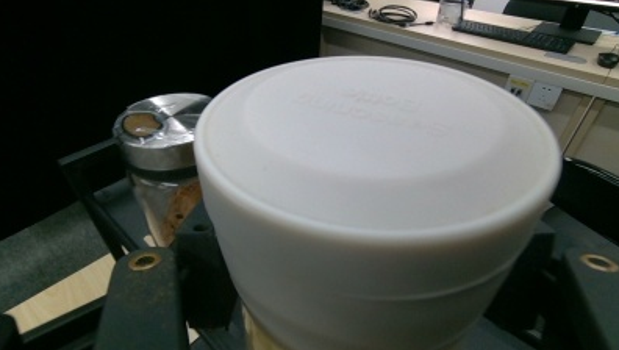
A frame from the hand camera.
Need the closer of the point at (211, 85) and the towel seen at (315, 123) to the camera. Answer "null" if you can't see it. null
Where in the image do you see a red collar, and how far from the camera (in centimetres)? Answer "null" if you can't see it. null
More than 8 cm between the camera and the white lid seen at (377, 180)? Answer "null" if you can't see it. No.
